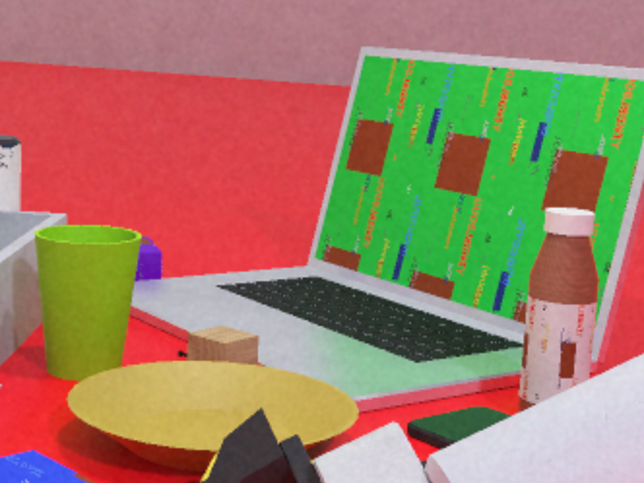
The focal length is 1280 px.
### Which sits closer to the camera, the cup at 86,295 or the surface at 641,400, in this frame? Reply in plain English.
It's the surface at 641,400.

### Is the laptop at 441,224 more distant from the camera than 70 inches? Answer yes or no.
no

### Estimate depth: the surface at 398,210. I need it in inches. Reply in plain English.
About 45.5 inches.

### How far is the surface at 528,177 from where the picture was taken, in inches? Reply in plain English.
Roughly 41.1 inches.

